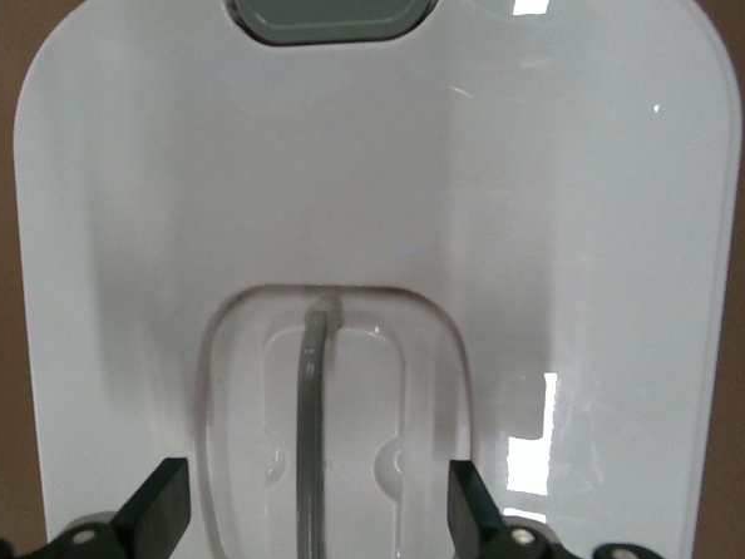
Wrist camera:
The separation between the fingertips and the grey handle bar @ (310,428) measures 21 mm.
